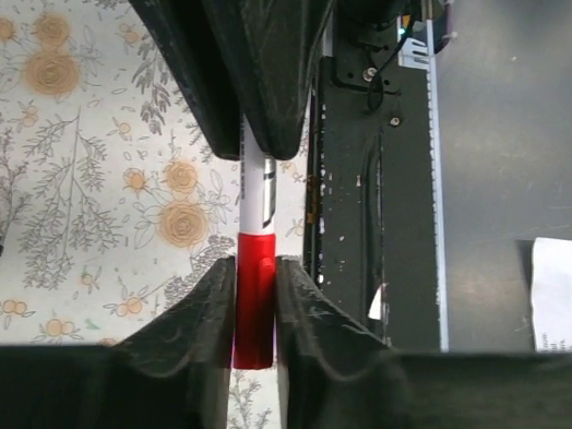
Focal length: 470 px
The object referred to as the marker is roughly 5.9 cm long.
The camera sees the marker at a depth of 12.7 cm.
